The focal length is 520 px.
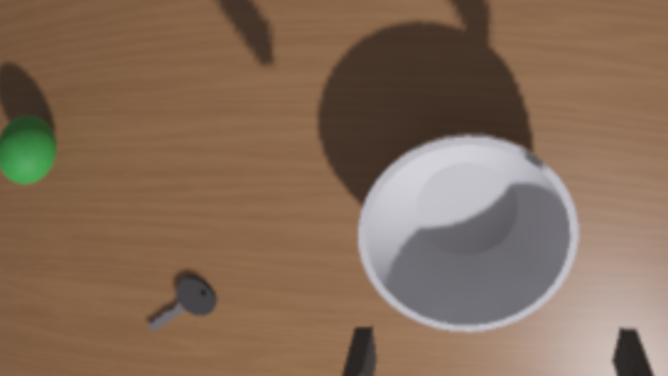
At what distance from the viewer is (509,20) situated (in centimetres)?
18.6

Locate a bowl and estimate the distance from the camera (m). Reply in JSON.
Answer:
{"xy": [467, 232], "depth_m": 0.219}

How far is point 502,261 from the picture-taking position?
0.710ft

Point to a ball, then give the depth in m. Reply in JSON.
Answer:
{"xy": [25, 148], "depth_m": 0.223}

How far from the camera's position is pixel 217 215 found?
247 millimetres

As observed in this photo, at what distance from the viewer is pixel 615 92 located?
18.6cm

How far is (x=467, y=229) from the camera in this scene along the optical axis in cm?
21.9

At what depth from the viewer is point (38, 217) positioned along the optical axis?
0.274m

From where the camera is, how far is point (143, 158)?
0.799ft

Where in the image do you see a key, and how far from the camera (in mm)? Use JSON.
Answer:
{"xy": [190, 301], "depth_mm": 268}

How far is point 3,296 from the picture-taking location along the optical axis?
310 mm
